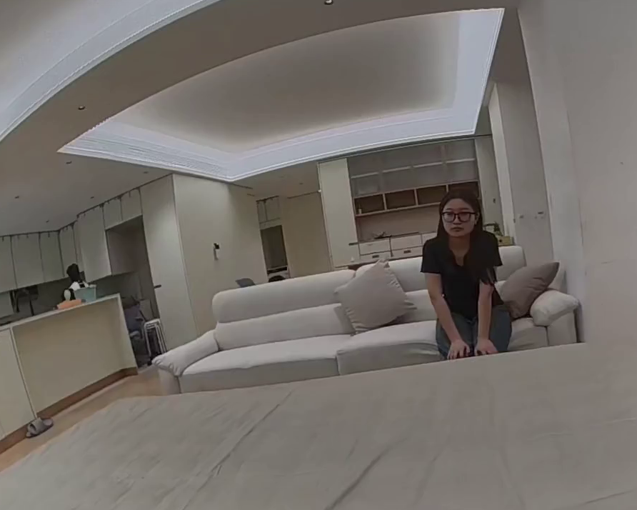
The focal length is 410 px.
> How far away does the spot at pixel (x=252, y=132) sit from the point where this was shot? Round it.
roughly 5.3m
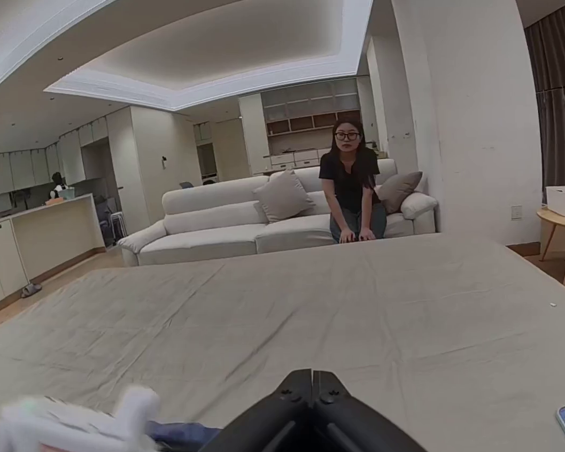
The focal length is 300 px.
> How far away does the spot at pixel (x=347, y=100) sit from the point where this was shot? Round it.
roughly 5.5m
